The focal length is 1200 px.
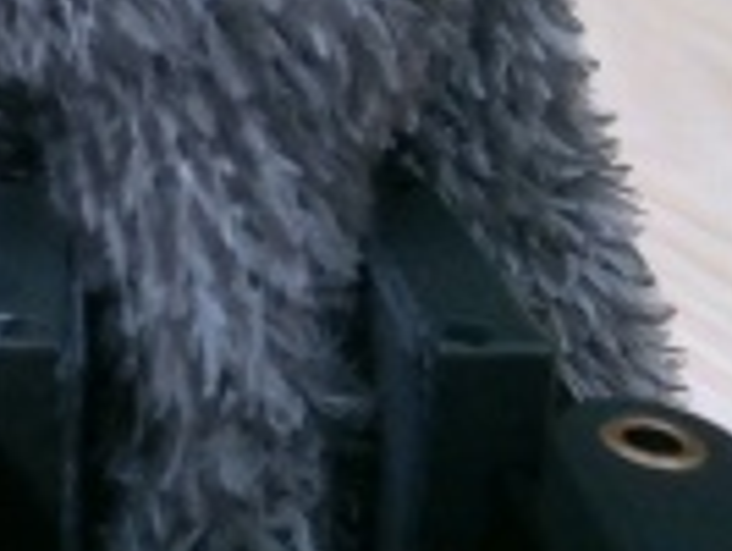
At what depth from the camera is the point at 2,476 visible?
70mm

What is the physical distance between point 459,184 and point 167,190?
0.096ft

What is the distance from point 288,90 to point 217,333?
0.02 meters

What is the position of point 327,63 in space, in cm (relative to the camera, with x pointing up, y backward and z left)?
(1.4, -8.1, 0.3)

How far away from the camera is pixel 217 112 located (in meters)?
0.08

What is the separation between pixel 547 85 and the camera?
3.95 inches

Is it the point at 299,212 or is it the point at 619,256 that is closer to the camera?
the point at 299,212

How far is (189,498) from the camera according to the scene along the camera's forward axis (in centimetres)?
7.7

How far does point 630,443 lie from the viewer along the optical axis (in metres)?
0.07

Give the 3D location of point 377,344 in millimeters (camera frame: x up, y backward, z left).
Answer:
(-4, -81, 0)

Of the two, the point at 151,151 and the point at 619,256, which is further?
the point at 619,256

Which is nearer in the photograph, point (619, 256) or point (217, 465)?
point (217, 465)

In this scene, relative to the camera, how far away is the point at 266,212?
3.17 inches

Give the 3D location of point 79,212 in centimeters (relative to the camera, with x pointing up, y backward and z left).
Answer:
(0.4, -8.1, 2.0)

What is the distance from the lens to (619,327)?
106 millimetres

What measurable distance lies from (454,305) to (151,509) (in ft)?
0.07

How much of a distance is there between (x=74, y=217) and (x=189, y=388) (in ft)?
0.05

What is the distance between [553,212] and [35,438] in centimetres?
5.0

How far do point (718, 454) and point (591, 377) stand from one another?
0.03 meters

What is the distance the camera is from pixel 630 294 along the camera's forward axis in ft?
0.35

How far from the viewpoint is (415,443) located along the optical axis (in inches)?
2.95
